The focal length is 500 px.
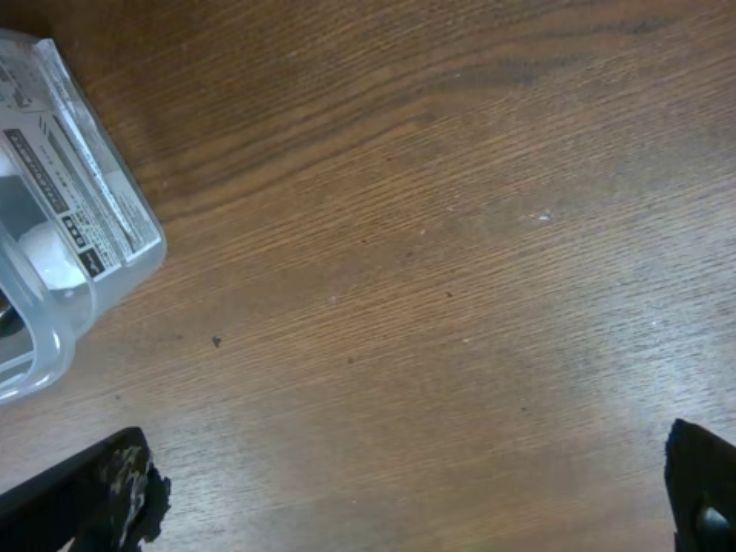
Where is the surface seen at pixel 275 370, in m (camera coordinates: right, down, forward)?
(-0.049, 0.050, 0.269)

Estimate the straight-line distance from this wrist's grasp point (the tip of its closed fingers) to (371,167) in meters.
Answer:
0.15

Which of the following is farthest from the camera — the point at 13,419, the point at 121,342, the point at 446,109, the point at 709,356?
the point at 13,419

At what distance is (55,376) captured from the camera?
0.16 meters

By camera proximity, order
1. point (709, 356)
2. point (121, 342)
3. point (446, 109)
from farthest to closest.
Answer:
point (121, 342) > point (709, 356) > point (446, 109)

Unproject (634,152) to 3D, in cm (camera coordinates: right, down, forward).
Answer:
(11.6, -5.4, 21.1)

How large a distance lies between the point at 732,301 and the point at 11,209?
0.975 ft

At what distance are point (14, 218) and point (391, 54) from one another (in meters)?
0.15

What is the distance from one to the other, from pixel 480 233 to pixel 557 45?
0.279 ft

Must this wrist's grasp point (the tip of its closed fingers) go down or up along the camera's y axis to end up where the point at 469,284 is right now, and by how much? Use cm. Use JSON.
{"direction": "up", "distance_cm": 3.0}

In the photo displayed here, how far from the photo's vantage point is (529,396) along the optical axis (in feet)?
0.85

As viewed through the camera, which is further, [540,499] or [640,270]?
[540,499]

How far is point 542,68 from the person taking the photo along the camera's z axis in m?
0.20

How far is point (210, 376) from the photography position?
10.81 inches

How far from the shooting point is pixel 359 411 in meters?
0.27

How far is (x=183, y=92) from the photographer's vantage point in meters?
0.22

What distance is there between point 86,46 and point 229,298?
0.13 m

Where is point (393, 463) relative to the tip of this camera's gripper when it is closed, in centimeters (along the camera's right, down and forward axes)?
(1.1, 7.3, 18.9)

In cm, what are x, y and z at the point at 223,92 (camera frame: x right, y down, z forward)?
(-6.3, -8.0, 22.0)

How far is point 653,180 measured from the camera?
8.41 inches

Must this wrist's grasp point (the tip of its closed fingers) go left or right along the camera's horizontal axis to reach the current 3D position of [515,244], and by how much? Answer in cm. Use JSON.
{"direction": "right", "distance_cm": 6.6}

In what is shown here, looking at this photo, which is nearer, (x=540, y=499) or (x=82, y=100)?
(x=82, y=100)

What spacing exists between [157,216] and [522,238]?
17.4 cm

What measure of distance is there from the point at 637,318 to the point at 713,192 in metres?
0.07

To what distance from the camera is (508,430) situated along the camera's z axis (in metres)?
0.27

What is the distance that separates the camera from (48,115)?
0.628 ft
